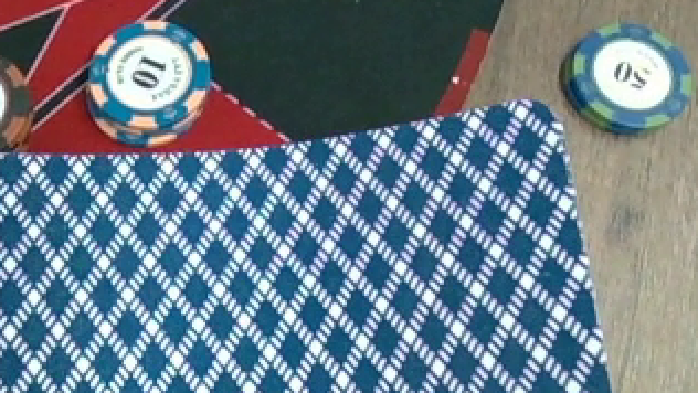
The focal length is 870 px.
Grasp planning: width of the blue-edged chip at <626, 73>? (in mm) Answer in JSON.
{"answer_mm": 41}
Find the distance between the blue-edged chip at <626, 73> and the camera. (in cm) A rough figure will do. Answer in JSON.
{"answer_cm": 29}
